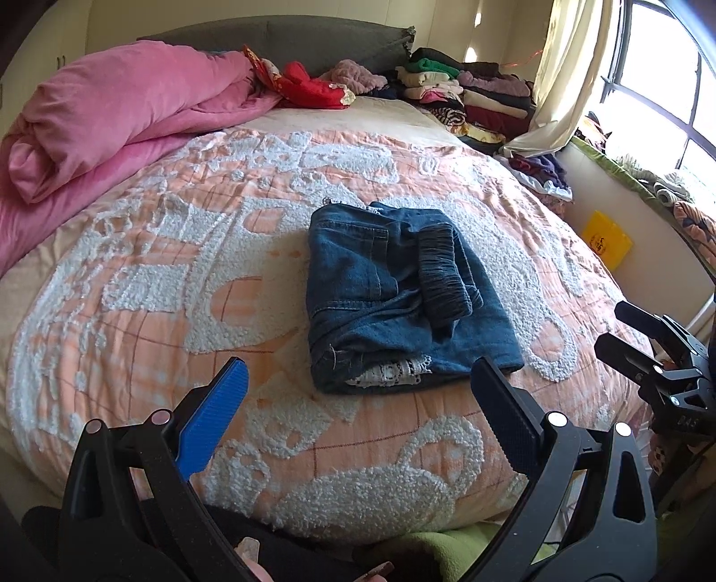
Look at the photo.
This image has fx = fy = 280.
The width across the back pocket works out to 2.6 inches.
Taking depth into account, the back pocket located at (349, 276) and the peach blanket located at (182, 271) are 7.0 inches apart.
